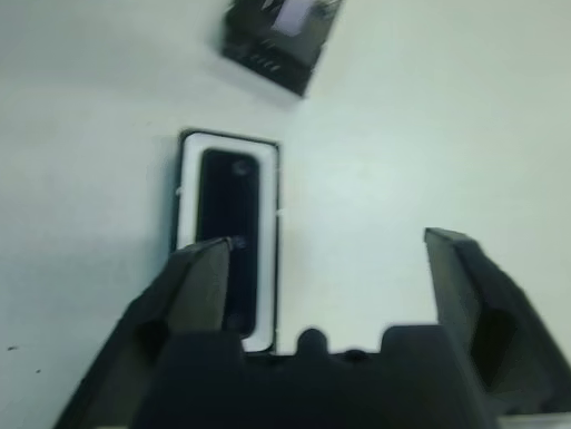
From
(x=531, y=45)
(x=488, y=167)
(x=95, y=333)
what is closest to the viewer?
(x=95, y=333)

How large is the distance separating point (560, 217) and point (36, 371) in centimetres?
33.9

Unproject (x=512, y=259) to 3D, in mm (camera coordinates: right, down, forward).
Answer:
(160, 31, 216)

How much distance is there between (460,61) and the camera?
252 mm

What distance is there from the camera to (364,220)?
0.649ft

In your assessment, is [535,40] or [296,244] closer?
[296,244]

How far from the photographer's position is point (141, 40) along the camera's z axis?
19.5cm

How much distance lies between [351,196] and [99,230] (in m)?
0.13

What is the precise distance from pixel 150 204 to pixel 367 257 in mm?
120

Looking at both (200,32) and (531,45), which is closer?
(200,32)

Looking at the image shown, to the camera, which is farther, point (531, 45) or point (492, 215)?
point (531, 45)

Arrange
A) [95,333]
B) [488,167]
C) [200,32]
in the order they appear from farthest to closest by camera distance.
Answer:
[488,167] > [200,32] > [95,333]

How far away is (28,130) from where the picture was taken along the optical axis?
169 millimetres

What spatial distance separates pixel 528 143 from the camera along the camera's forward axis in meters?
0.25

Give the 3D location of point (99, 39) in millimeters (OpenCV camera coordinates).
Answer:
(-94, -88, 189)

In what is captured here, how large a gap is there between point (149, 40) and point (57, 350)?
0.16m

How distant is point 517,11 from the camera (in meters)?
0.28

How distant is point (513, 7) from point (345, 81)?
7.71 inches

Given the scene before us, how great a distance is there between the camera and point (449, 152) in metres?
0.23

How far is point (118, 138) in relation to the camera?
0.18m

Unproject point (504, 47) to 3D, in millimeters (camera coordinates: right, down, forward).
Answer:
(180, -138, 269)

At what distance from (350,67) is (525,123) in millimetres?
153

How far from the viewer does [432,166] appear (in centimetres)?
22.0
